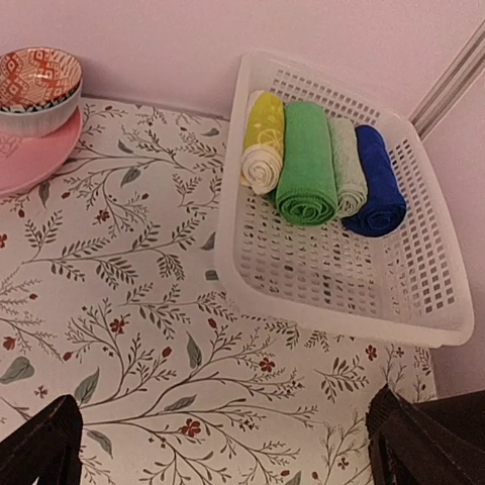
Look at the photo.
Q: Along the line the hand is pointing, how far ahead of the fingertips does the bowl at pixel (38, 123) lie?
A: 25.9 cm
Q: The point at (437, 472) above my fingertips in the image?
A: no
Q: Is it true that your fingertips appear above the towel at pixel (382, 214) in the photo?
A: no
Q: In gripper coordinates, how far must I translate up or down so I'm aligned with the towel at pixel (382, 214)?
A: down 4.8 cm
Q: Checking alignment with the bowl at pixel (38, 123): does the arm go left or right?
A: left
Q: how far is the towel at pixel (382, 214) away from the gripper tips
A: 35.6 cm
